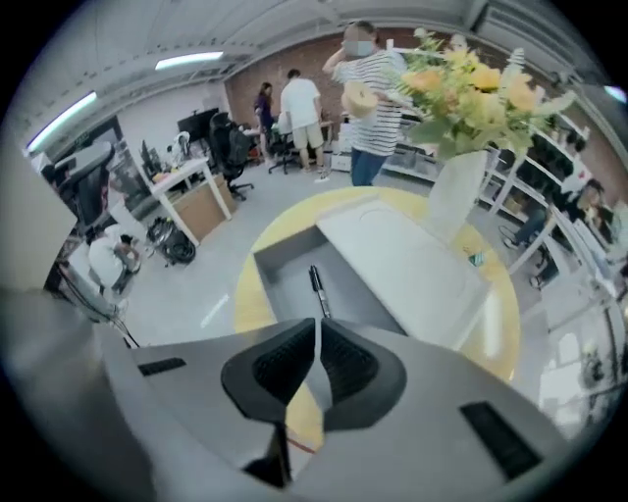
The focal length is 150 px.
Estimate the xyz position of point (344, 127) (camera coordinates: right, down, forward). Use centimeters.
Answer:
(41.4, -192.9, 198.4)

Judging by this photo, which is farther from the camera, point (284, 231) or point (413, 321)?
point (284, 231)

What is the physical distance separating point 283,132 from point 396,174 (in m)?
1.977

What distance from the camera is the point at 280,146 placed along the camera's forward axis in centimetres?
214.3

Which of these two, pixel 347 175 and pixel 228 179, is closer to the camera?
pixel 228 179

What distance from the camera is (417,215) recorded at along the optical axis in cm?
33.5

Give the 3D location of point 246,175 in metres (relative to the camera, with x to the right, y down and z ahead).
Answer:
(-1.460, -1.472, 2.646)

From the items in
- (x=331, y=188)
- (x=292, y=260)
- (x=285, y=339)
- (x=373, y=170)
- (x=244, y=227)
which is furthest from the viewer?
(x=331, y=188)

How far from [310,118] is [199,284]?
2.370 meters

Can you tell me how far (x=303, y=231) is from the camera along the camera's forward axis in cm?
23.3

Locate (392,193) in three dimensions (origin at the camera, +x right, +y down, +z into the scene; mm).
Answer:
(223, -164, 407)

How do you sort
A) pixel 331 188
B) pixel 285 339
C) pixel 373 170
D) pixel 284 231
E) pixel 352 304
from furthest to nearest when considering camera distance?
pixel 331 188
pixel 373 170
pixel 284 231
pixel 352 304
pixel 285 339

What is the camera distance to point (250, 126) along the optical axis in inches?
127.24

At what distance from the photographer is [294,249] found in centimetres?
24.7

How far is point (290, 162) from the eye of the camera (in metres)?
2.671

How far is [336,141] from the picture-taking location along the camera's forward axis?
249.5 centimetres

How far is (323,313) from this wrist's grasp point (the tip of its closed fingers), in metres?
0.095

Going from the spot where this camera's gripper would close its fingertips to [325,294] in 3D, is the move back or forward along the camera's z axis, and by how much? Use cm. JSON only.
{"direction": "forward", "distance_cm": 11.0}

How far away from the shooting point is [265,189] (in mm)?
2091

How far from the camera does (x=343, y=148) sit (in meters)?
2.211

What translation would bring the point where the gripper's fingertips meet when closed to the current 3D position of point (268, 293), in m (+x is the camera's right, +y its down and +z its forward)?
(-0.059, 0.006, 0.075)

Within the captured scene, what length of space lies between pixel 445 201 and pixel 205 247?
186.1 cm

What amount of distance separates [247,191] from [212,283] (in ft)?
5.174

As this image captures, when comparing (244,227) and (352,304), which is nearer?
(352,304)

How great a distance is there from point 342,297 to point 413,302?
100mm

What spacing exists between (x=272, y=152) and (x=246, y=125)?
2.310 meters

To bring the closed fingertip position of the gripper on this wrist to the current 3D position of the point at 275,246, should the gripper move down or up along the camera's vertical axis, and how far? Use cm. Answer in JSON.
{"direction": "up", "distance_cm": 5.5}
